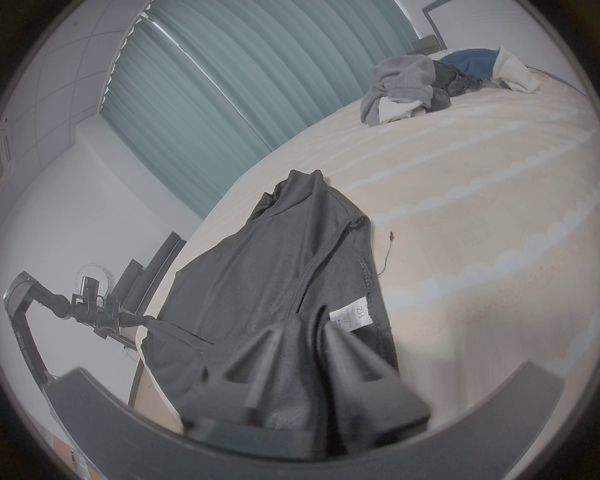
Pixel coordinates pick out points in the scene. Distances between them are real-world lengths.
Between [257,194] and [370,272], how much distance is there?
45.3cm

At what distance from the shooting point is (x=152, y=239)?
169.3 centimetres

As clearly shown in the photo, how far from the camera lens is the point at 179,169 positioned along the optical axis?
66.94 inches

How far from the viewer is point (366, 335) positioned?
0.293 feet

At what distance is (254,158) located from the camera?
5.224 feet

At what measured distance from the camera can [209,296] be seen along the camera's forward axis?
244 mm

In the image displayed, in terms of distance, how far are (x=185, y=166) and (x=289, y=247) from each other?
226.0 centimetres

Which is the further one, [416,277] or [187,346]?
[187,346]

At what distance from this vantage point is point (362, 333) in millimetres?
92

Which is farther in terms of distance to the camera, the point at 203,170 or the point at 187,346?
the point at 203,170

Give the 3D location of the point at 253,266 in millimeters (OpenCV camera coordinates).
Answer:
(-65, 38, 221)

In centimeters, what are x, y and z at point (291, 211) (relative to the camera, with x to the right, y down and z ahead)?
(-1.4, -4.5, 25.8)

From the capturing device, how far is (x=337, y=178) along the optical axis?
9.63 inches

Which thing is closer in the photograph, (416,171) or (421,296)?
(421,296)

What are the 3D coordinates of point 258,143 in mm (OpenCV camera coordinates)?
(-419, -972, 1465)

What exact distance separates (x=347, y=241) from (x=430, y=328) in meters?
0.10

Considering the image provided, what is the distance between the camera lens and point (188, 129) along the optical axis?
1.33 meters

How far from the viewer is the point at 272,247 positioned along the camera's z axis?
223 mm

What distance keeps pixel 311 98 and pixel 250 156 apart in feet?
2.77

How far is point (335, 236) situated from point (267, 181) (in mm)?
459

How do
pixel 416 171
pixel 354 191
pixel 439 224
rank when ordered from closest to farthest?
pixel 439 224 → pixel 416 171 → pixel 354 191

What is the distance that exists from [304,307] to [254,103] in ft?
5.60

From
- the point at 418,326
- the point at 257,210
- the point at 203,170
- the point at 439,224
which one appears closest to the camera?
the point at 418,326
